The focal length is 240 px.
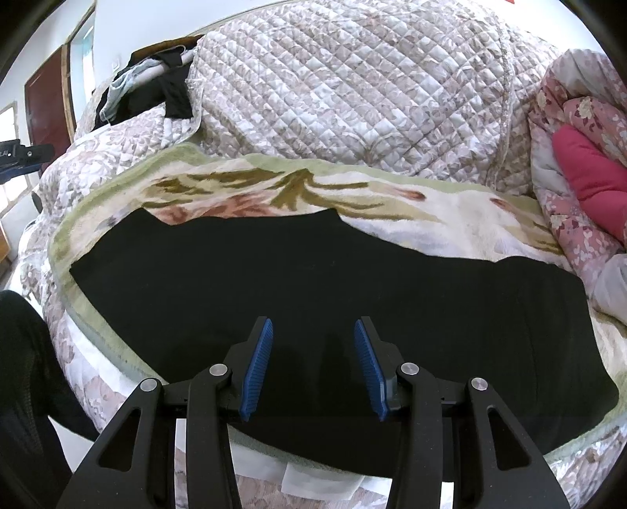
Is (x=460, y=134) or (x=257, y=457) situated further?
(x=460, y=134)

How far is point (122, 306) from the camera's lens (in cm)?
17.5

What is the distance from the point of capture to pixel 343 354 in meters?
0.149

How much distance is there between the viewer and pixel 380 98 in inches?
15.75

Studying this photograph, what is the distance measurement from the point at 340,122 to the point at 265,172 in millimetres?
194

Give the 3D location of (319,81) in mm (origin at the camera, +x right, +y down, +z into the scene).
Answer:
(18, -412, 435)

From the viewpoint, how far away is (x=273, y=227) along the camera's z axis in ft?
0.880

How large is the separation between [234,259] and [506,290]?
0.840 feet

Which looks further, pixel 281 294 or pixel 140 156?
pixel 140 156

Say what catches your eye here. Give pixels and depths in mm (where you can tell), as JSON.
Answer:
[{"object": "floral blanket", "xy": [431, 219], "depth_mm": 284}, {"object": "pink floral quilt", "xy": [580, 165]}]

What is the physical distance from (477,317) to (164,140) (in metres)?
0.697

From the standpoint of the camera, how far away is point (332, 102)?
44.5 centimetres

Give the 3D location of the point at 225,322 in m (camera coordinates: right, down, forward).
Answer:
(-0.067, 0.046, 0.173)

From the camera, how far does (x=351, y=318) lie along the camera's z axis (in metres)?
0.170

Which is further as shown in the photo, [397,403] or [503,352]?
[503,352]

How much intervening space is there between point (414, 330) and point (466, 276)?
0.079 metres

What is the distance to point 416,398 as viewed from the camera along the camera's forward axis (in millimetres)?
60

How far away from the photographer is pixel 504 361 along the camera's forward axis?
11.6cm
